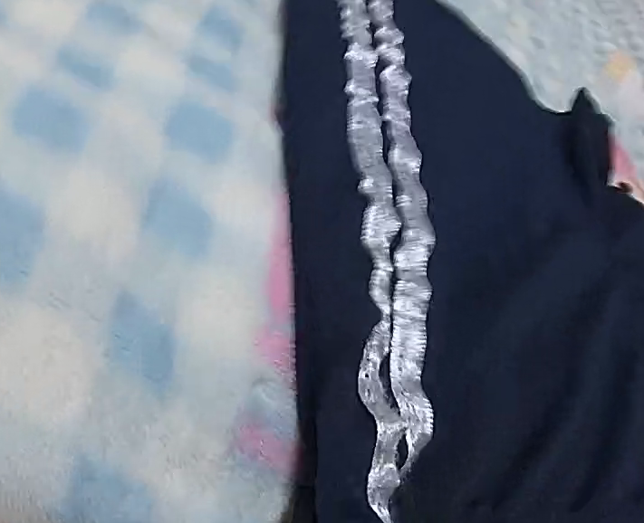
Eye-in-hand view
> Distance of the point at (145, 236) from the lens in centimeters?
10.1 centimeters
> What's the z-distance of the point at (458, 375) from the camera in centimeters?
14.0 centimeters
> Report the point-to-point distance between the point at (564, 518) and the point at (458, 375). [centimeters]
5.9 centimeters
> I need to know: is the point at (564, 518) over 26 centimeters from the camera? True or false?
false
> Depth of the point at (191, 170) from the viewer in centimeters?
11.8 centimeters
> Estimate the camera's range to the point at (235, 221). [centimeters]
11.9 centimeters
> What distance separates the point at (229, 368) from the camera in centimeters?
10.1 centimeters
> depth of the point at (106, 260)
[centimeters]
9.2 centimeters
